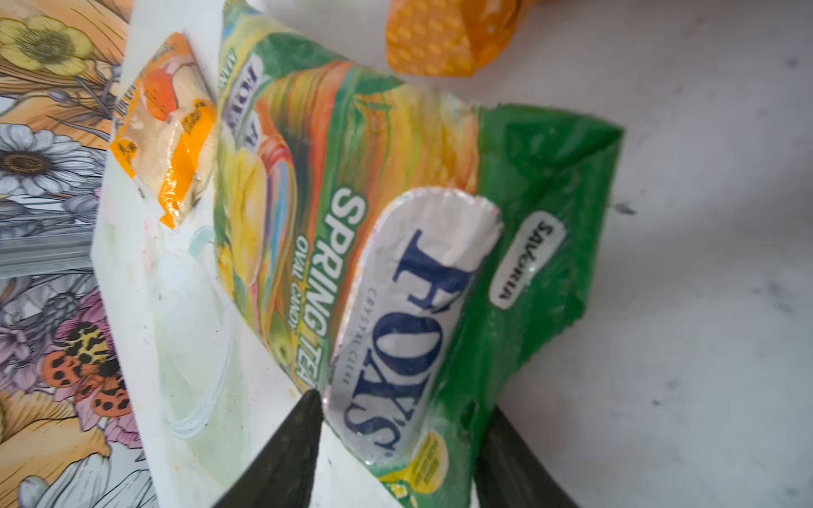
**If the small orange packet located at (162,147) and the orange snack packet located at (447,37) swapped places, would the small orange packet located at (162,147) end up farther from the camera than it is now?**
No.

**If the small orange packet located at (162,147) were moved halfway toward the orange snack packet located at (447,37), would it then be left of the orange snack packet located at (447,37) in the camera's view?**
Yes.

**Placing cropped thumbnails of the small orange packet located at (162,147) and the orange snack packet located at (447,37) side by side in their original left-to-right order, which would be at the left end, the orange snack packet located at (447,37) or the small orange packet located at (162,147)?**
The small orange packet.

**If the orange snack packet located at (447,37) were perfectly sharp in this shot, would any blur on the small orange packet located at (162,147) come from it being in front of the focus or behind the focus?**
Behind the focus.

